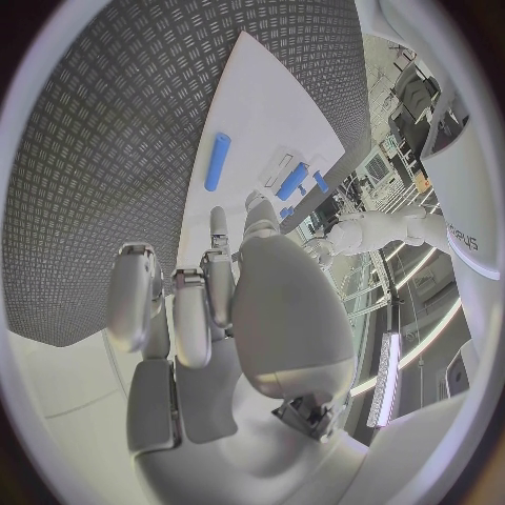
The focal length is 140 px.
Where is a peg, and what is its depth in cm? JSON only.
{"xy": [218, 160], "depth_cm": 11.9}
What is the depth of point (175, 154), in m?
0.107
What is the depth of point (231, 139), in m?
0.125
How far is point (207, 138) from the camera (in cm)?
11.0
